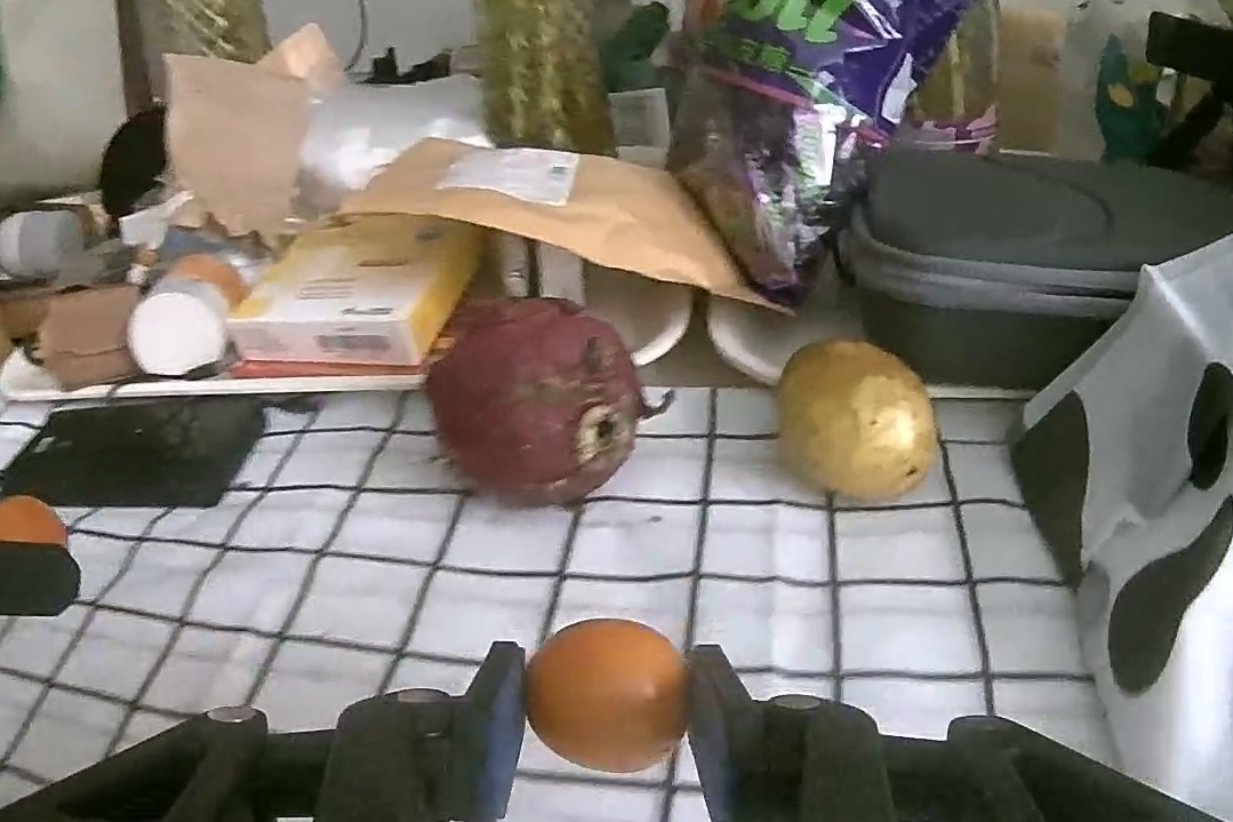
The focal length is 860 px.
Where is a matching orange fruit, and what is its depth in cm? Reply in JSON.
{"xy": [607, 694], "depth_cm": 12.2}
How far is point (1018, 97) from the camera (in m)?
0.510
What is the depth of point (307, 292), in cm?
41.7
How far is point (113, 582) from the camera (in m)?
0.311
